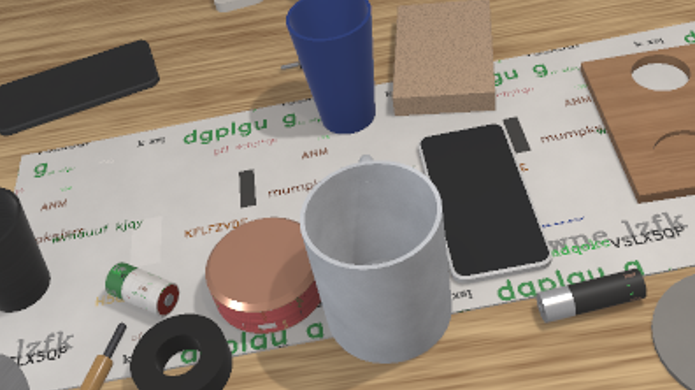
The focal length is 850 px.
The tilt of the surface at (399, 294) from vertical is 0 deg.
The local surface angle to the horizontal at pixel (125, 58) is 0 deg.
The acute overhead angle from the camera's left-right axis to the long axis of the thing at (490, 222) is 83 deg.
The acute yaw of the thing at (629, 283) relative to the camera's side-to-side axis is 11 deg.
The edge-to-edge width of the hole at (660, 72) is 4.7 centimeters.
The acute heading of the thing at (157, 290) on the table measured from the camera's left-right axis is 29 deg.
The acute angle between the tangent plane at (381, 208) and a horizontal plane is 90 deg.
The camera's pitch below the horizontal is 47 deg.
